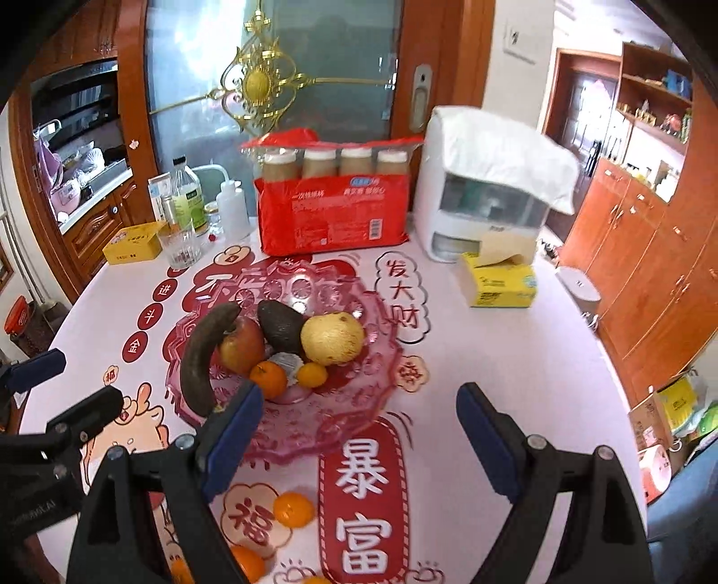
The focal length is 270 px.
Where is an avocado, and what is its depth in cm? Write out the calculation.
Pixel: (280, 323)
Edges: (277, 352), (282, 303)
Apparent size = √((282 − 277)² + (352 − 303)²) = 49 px
Physical size ≈ 6.2 cm
Distance from the camera = focal length × physical size ÷ apparent size = 270 × 6.2 ÷ 49 = 34.2 cm
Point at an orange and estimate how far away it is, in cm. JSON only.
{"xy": [292, 507], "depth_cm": 20.1}
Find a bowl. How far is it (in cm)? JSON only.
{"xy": [322, 418], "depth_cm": 27.3}
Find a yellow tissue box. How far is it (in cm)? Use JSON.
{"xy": [507, 285], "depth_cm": 41.6}
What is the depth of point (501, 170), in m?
0.35
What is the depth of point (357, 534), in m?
0.21
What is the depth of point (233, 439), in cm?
7.9
